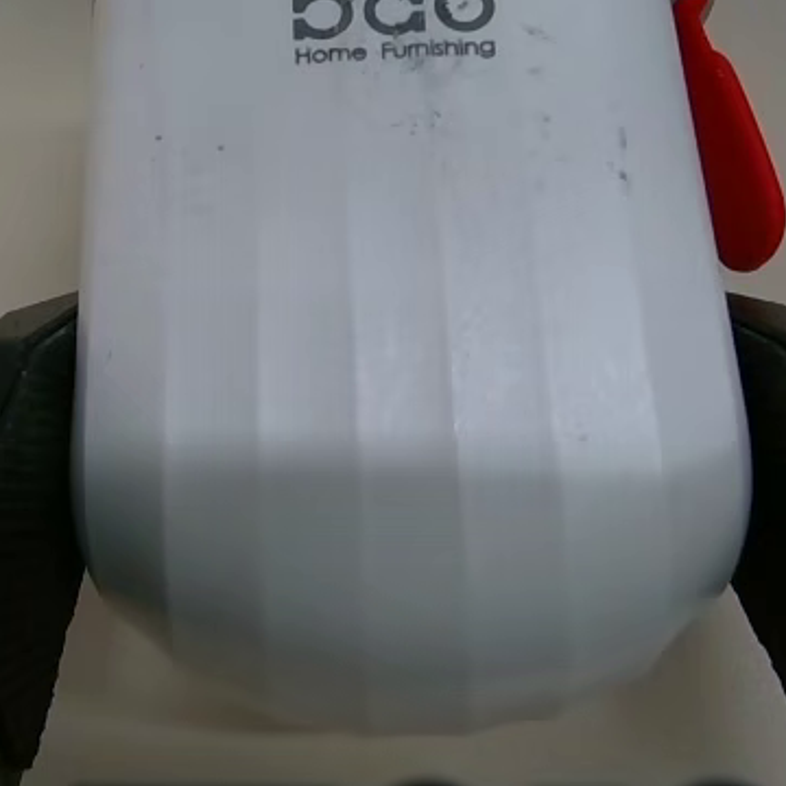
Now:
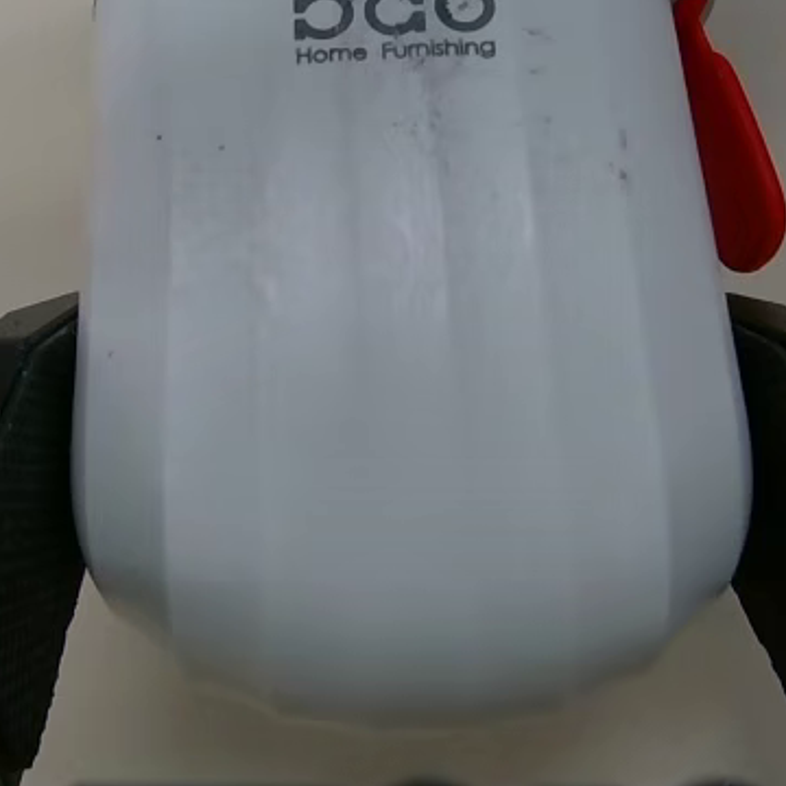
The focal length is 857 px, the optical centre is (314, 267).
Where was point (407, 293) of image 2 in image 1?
moved
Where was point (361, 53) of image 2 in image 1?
moved
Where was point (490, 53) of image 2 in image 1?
moved
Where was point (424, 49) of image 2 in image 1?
moved
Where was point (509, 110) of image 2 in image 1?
moved
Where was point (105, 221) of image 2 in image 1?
moved
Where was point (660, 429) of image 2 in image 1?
moved
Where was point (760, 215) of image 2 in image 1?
on the gripper
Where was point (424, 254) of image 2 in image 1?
moved
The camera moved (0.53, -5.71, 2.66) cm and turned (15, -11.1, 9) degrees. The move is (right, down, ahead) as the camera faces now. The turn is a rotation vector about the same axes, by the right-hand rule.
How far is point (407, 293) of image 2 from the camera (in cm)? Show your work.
Same point in image 1: it moved, so can't triangulate
Depth by eye ≈ 7.2 cm
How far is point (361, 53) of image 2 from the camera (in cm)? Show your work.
Same point in image 1: it moved, so can't triangulate
Depth by eye ≈ 7.9 cm
